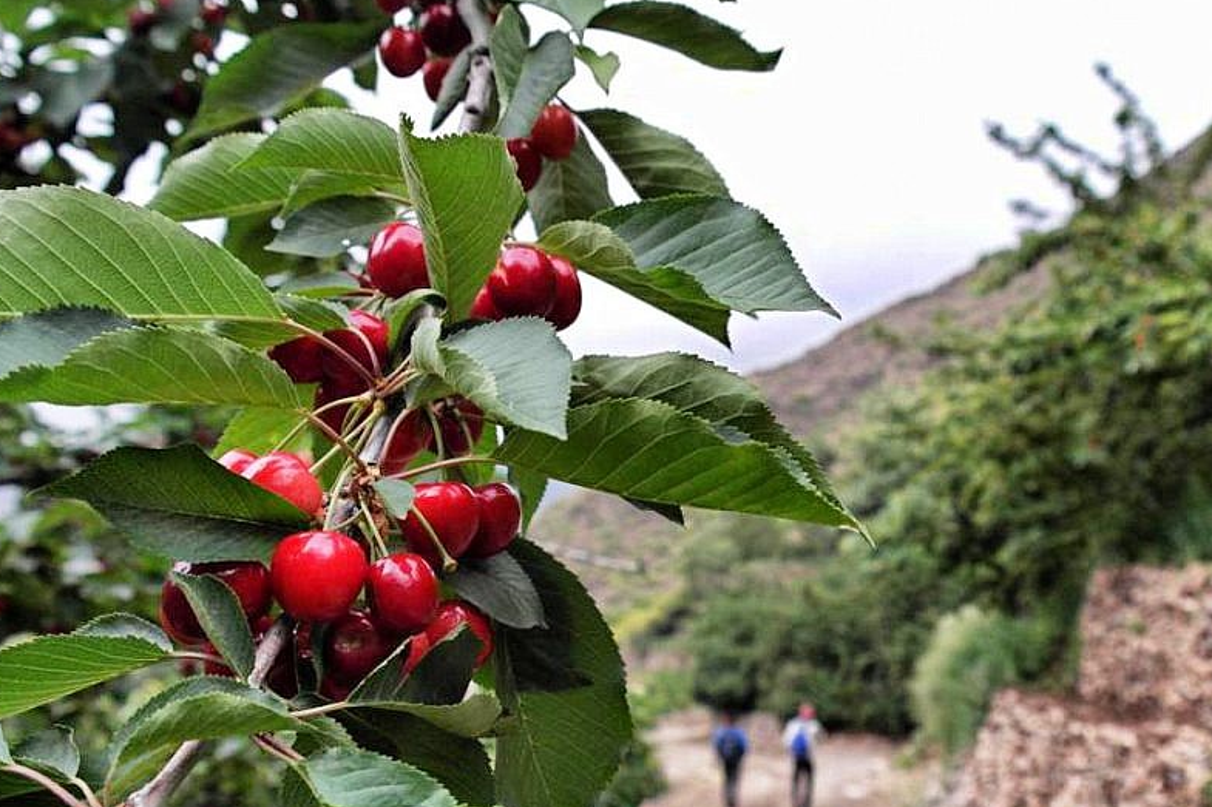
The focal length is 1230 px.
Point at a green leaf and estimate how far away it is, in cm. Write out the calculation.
Pixel: (673, 463)
Opposite edges: (514, 431), (856, 523)
Apparent size = √((856 − 514)² + (523 − 431)²) = 354 px
Actual size ≈ 7.5 cm
Distance from the camera = focal length × actual size ÷ apparent size = 1230 × 7.5 ÷ 354 = 26.1 cm
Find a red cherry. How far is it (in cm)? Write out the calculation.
Pixel: (226, 574)
Opposite edges: (159, 614), (270, 576)
Apparent size = √((270 − 159)² + (614 − 576)²) = 117 px
Actual size ≈ 2.6 cm
Distance from the camera = focal length × actual size ÷ apparent size = 1230 × 2.6 ÷ 117 = 27.3 cm
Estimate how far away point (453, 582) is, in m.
0.270
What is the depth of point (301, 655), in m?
0.268
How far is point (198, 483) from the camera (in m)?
0.262
